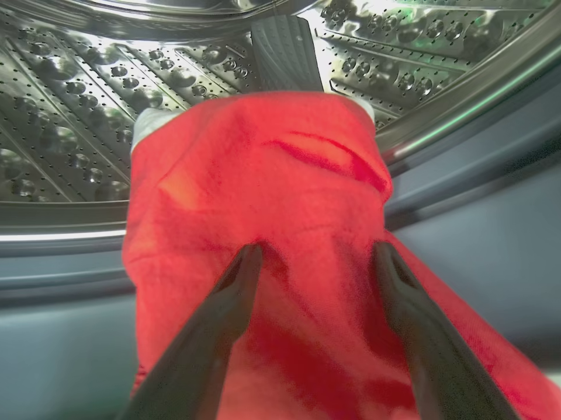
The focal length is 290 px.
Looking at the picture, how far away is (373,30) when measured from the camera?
277mm

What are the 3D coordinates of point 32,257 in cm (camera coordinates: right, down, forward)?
(-12.2, 2.4, 15.1)

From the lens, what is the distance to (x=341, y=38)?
0.975 feet

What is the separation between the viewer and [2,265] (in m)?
0.147

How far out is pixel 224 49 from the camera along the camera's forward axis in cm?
34.3

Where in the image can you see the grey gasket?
(527,234)

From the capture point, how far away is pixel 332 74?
299 millimetres

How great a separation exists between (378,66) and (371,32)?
1.48 inches

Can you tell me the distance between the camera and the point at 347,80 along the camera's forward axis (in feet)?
0.943

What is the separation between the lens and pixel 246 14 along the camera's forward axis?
35.6 centimetres

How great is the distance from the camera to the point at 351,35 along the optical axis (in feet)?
0.954

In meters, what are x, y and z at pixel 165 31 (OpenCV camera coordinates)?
(-0.127, -0.199, 0.340)
